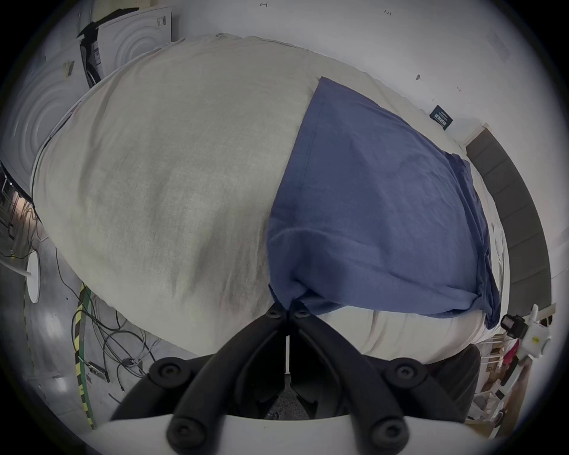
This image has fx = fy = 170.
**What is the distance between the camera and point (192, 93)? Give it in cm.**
18.4 cm

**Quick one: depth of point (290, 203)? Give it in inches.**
6.1 in

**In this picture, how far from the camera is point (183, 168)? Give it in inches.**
5.5 in

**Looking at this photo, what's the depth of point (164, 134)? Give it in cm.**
14.7 cm

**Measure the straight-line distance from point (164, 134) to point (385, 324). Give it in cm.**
33.4 cm

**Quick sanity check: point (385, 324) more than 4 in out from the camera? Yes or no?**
yes

